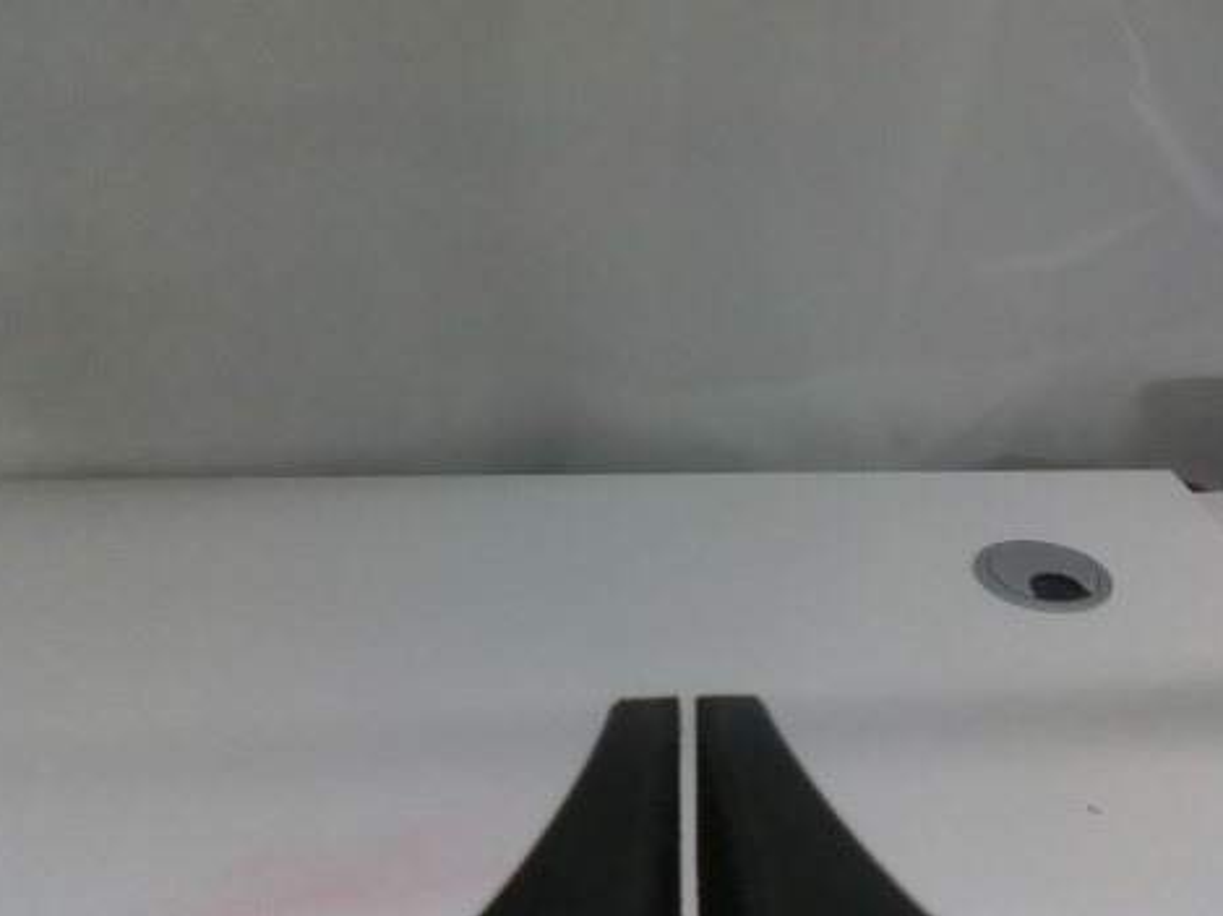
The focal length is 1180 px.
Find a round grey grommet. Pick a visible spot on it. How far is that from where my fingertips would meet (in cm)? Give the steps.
Where the fingertips would meet: pixel (715, 781), depth ≈ 11.9 cm
Round grey grommet: pixel (1041, 575), depth ≈ 51.5 cm
Ahead = object depth − fingertip depth = 51.5 − 11.9 = 39.6 cm
Right of the fingertips ≈ 16.4 cm
Down from the fingertips ≈ 1.6 cm
Total distance = √(ahead² + right² + down²) = √(39.6² + 16.4² + 1.6²) = 42.9 cm
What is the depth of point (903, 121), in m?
0.561
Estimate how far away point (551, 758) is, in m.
0.402
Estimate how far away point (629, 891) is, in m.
0.080
